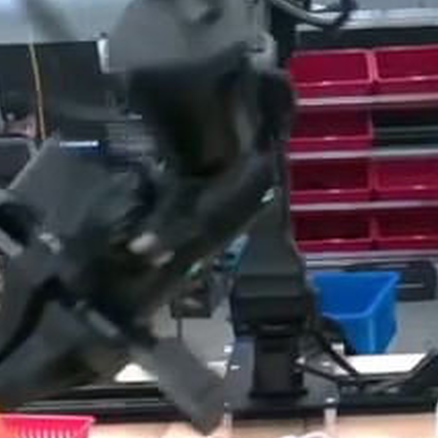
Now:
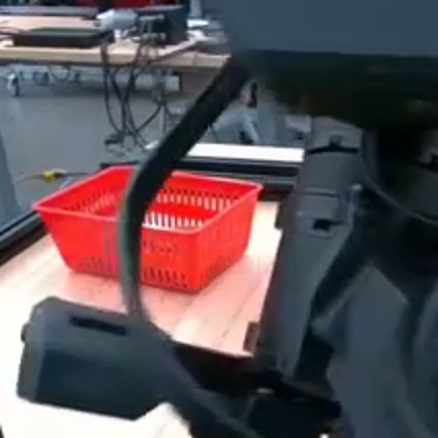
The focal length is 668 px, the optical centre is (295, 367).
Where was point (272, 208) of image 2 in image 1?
[107, 431]
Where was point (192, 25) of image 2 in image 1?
hidden
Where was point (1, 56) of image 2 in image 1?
out of view
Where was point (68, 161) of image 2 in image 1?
out of view
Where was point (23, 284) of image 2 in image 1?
out of view
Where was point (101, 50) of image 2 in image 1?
out of view
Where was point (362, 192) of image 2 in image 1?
out of view
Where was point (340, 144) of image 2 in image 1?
out of view
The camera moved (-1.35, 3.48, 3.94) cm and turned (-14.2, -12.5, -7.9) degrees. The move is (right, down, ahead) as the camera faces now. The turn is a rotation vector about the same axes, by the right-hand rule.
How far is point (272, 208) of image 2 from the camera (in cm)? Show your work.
Same point in image 1: (107, 431)
Lens distortion: small
Corrected for the turn = (107, 431) rotated by (14.2, 12.5, 7.9) degrees = (261, 249)
Shift in y = 249 - 208 = 41 px
Pixels from centre = 249 - 367 = -118 px
Depth = (focal length · move down - pixels from centre · move ahead) / shift = (668 · 3.48 - (-118) · 3.94) / 41 = (2324.64 - (-464.92)) / 41 = 2789.56 / 41 = 68.0 cm
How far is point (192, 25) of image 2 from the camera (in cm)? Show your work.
Same point in image 1: hidden, so can't triangulate
Estimated depth ≈ 212.4 cm
